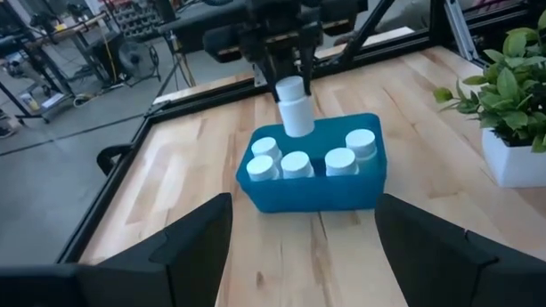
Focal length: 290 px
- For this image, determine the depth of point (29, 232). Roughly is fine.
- 186 centimetres
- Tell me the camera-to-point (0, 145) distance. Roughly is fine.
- 326 centimetres
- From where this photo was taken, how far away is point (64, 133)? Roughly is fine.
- 302 centimetres
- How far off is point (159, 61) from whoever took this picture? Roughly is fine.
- 360 centimetres
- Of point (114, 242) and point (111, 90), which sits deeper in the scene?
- point (111, 90)
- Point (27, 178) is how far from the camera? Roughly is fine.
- 247 centimetres
